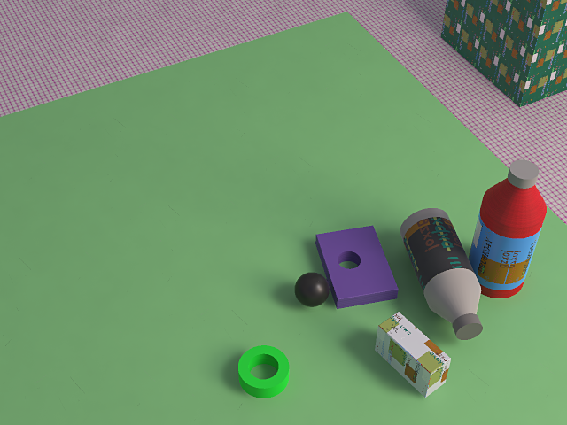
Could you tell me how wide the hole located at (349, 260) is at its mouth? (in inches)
~1.1 inches

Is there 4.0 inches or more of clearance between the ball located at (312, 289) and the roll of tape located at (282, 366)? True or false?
false

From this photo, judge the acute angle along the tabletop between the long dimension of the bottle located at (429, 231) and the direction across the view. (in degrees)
~79 degrees

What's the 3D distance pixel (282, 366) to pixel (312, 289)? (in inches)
~3.9 inches

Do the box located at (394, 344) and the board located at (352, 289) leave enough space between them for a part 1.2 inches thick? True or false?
true

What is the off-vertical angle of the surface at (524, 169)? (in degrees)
~90 degrees

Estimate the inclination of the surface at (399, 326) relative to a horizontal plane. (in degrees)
~0 degrees

